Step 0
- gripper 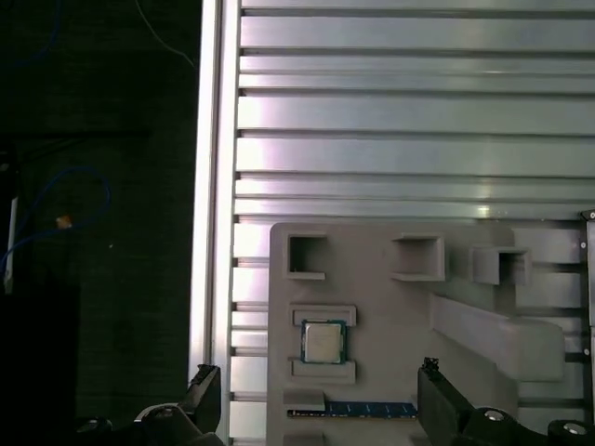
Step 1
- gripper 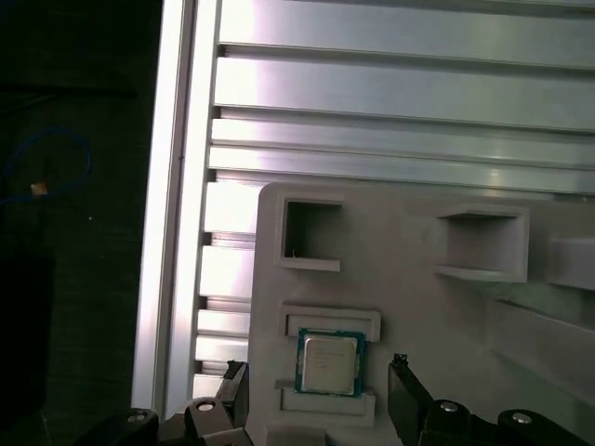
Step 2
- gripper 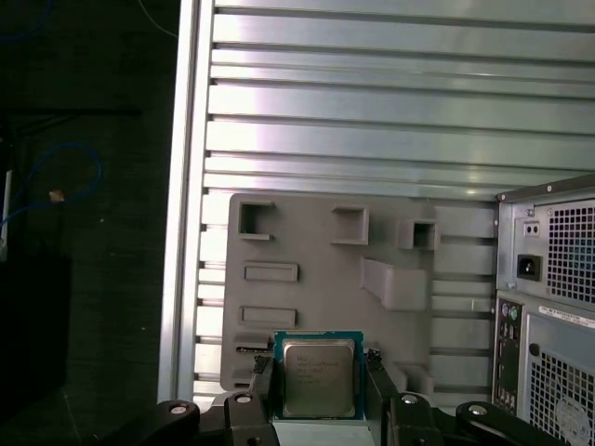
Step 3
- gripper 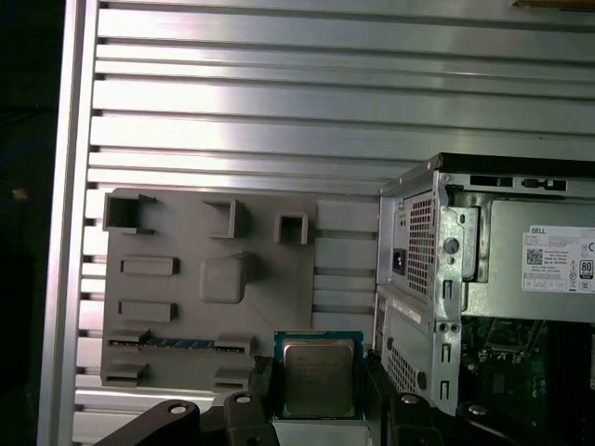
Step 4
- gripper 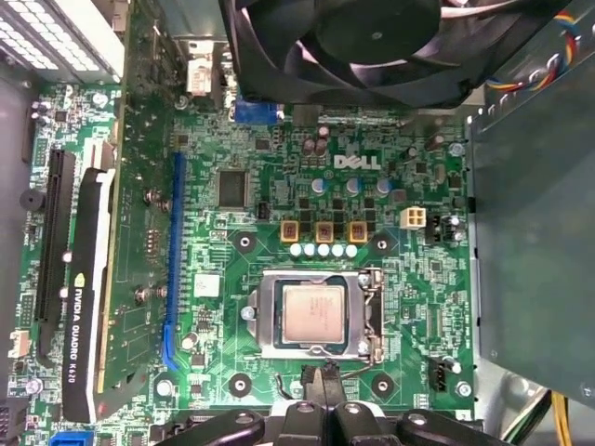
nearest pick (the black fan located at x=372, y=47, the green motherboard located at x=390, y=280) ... The black fan
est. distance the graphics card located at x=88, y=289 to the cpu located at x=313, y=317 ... 107 millimeters
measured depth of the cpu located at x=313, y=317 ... 191 millimeters
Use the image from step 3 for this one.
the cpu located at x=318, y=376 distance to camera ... 149 millimeters
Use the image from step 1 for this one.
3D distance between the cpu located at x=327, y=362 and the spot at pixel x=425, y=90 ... 176 millimeters
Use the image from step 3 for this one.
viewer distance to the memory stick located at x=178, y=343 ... 369 millimeters
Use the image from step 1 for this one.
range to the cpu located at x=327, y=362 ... 204 millimeters
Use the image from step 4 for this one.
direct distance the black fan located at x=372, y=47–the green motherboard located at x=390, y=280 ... 123 millimeters
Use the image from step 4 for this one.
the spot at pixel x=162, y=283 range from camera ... 176 millimeters
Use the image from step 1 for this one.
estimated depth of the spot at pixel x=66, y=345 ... 1072 millimeters
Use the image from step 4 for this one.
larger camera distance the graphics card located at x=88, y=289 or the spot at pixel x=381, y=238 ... The spot at pixel x=381, y=238
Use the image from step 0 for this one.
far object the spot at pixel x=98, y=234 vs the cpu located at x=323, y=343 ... The spot at pixel x=98, y=234
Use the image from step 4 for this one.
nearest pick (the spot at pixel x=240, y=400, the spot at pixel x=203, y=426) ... The spot at pixel x=203, y=426
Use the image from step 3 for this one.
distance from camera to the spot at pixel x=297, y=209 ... 389 millimeters
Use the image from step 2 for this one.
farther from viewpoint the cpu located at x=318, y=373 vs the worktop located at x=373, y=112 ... The worktop
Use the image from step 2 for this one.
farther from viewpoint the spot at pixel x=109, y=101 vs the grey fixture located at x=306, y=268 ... The spot at pixel x=109, y=101
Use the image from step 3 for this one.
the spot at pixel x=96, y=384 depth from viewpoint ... 388 millimeters
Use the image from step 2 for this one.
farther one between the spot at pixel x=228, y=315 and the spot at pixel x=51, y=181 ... The spot at pixel x=51, y=181
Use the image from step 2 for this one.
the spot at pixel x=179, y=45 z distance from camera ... 399 millimeters
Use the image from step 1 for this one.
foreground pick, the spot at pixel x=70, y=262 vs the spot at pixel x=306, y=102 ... The spot at pixel x=306, y=102
